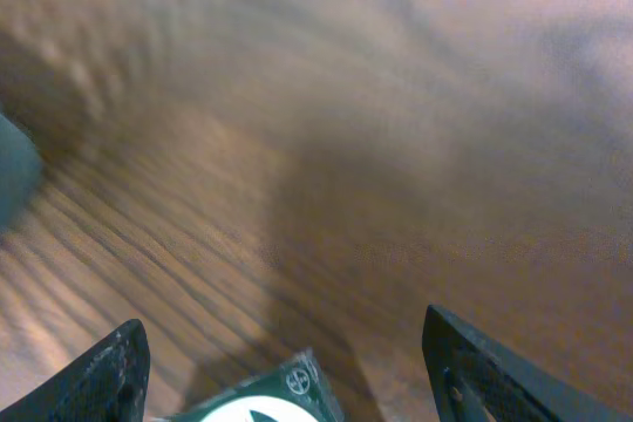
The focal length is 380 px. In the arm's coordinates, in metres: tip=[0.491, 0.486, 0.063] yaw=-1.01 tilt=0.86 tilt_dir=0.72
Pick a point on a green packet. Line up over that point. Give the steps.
Green packet: at (283, 396)
Spot straight below the gripper: (295, 356)
Offset right in the image ~ -0.004 m
Offset up in the image ~ -0.013 m
Image right, in the arm's axes = (cos(yaw), sin(yaw)) = (cos(-1.01), sin(-1.01)) = (0.532, -0.847)
Image up, in the arm's axes = (-sin(yaw), cos(yaw)) = (0.847, 0.532)
Move = offset right * image right + offset up * image up = -0.004 * (0.532, -0.847) + (-0.013) * (0.847, 0.532) = (-0.013, -0.004) m
Target = tip + move = (0.491, 0.486) + (-0.013, -0.004) = (0.478, 0.482) m
Length of the move = sqrt((-0.013)**2 + (-0.004)**2) = 0.014 m
Lined up already (within 0.02 m)? 0.014 < 0.02, so yes
